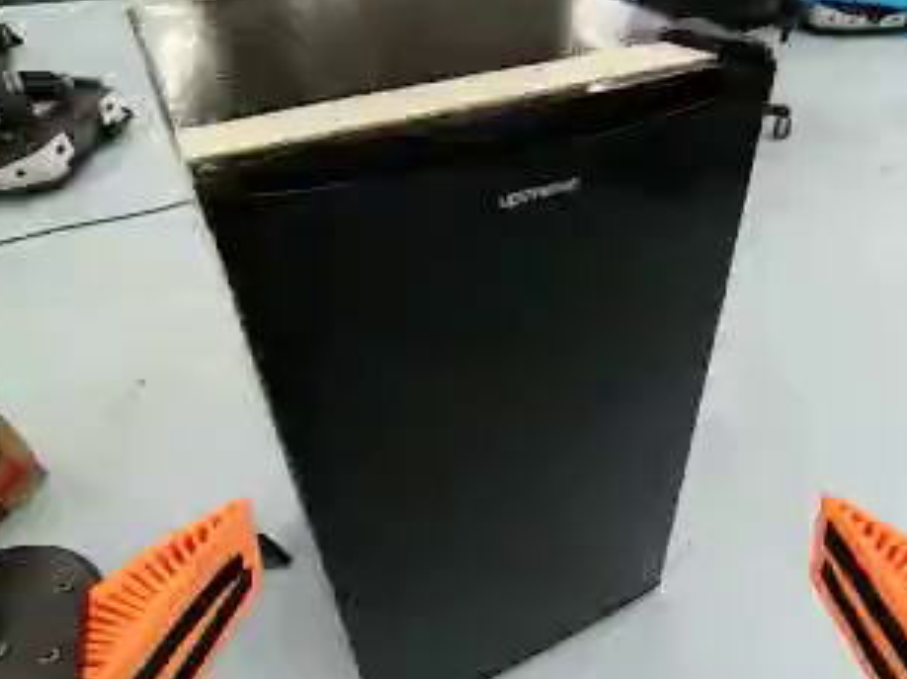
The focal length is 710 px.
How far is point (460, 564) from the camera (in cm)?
76.7
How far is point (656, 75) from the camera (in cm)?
54.2
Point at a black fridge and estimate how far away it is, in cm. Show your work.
Position in the image: (561, 256)
Edges: (258, 371), (746, 203)
Size in the image = sqrt((746 - 258)**2 + (371 - 203)**2) = 516 px
Physical size ~ 44.3 cm
Depth = focal length * physical size / size in the image = 710 * 44.3 / 516 = 61.0 cm
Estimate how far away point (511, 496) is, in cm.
73.7
